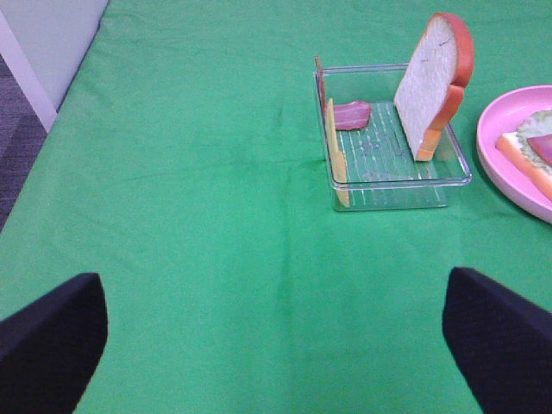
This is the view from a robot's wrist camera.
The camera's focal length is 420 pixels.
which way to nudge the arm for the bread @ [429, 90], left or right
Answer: right
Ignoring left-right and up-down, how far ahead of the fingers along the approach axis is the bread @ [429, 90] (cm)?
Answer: 34.9
